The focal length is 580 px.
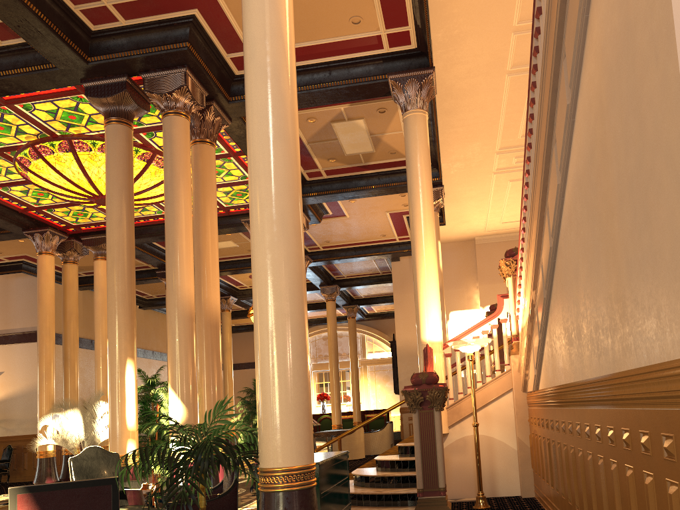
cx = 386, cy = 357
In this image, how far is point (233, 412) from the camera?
20.9 metres

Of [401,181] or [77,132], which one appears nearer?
[77,132]

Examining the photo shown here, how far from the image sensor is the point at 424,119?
8.10m

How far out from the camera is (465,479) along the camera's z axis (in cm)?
770

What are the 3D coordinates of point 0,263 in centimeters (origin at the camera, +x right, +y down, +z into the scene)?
(-1087, -266, 1624)

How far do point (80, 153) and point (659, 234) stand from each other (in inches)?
398

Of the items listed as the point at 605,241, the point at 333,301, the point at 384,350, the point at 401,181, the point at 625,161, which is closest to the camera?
the point at 625,161

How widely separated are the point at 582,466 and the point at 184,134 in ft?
21.6

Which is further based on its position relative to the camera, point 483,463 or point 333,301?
point 333,301

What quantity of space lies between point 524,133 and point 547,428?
7.20m

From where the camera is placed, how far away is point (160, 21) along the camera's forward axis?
7.08 meters

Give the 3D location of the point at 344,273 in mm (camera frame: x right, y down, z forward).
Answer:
(-1492, -2980, 20338)

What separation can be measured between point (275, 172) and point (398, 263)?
14508 mm

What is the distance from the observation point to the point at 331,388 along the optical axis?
20477 millimetres

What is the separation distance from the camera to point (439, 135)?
10.8m

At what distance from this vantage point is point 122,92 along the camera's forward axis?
7639 millimetres

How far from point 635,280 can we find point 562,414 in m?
2.37

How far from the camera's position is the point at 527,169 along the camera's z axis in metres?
5.71

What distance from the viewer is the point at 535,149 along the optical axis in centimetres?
487

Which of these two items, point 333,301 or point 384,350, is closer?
point 333,301

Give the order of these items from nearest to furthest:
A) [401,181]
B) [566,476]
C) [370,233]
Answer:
[566,476], [401,181], [370,233]

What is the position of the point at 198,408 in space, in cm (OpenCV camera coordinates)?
(-263, 72, 816)

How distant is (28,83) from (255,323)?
6.55 meters
